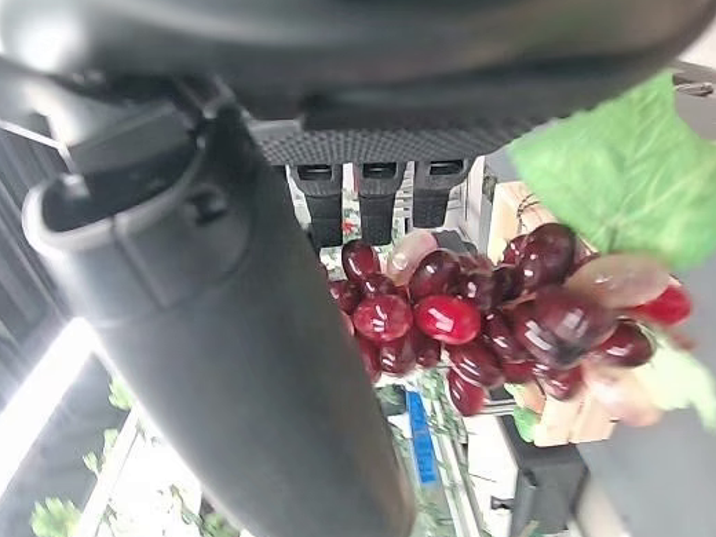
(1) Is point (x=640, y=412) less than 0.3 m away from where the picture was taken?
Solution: yes
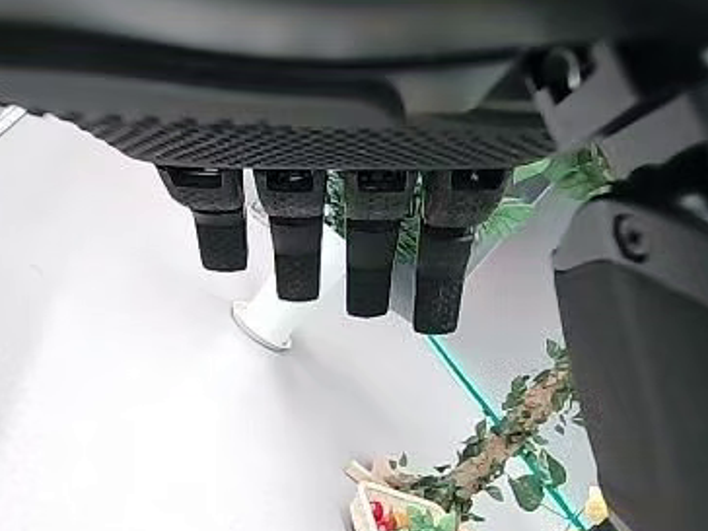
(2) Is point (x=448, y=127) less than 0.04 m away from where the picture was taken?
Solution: no
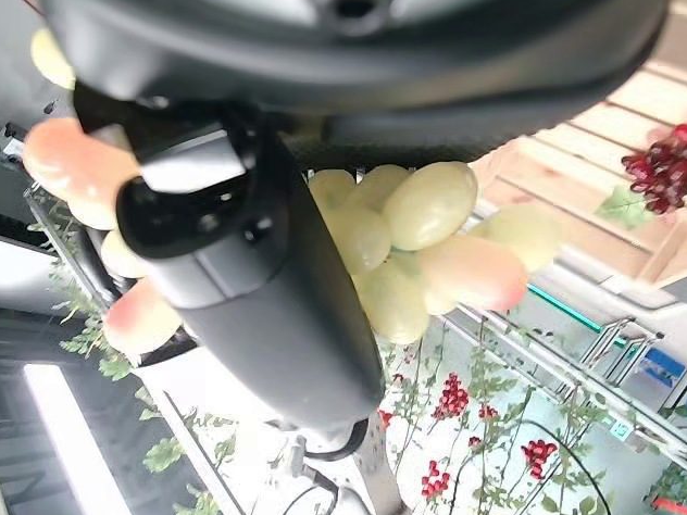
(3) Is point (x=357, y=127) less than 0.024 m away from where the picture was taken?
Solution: no
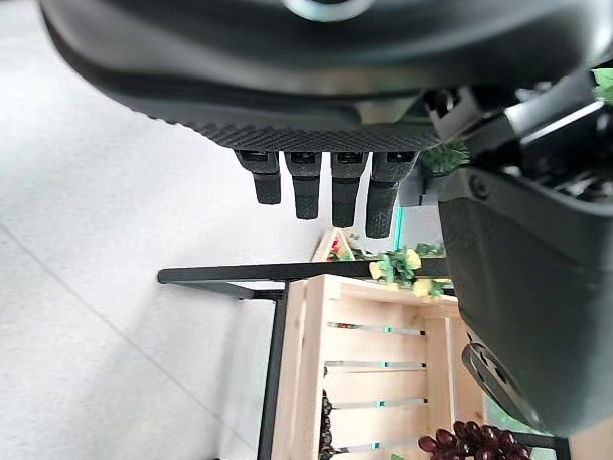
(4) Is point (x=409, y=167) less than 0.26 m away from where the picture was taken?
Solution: yes
